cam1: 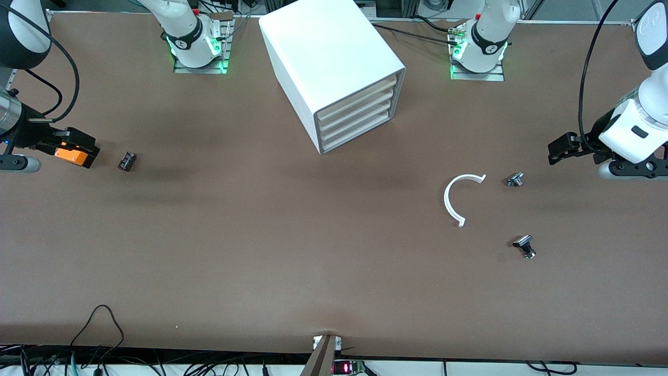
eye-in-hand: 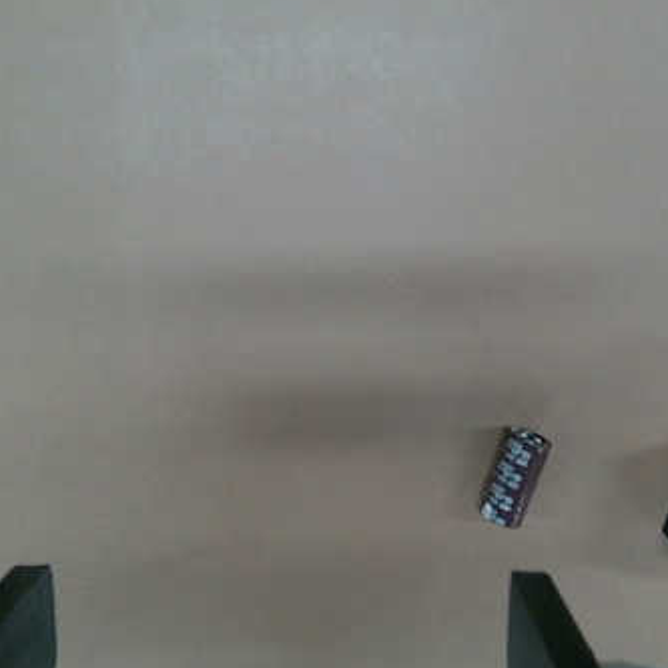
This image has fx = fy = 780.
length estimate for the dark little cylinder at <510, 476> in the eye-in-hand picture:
7 cm
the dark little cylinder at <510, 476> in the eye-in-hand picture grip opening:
3 cm
